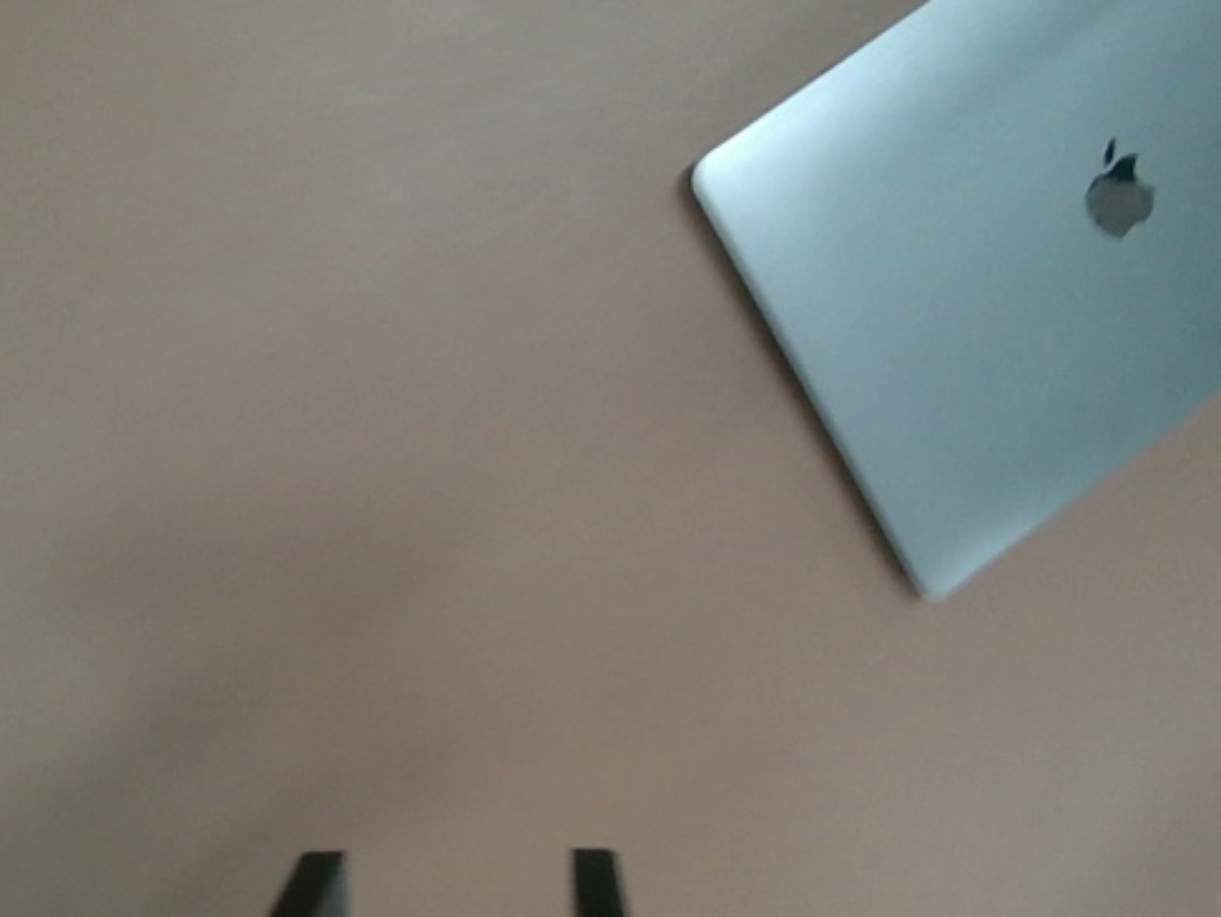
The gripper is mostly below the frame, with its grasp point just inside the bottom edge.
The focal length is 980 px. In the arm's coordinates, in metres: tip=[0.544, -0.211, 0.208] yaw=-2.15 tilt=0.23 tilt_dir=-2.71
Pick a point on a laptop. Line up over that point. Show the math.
Laptop: pixel (1016, 249)
Where the gripper would land: (382, 590)
Gap right in the image ≈ 0.257 m
Gap up in the image ≈ 0.121 m
Image right, in the arm's axes = (cos(yaw), sin(yaw)) = (cos(-2.15), sin(-2.15)) = (-0.547, -0.837)
Image up, in the arm's axes = (-sin(yaw), cos(yaw)) = (0.837, -0.547)
Move = gap right * image right + gap up * image up = 0.257 * (-0.547, -0.837) + 0.121 * (0.837, -0.547) = (-0.039, -0.281) m
New position = tip + move = (0.544, -0.211) + (-0.039, -0.281) = (0.505, -0.492) m
Distance to move = sqrt((-0.039)^2 + (-0.281)^2) = 0.284 m
Lined up already (within 0.02 m)? 0.284 >= 0.02, so no
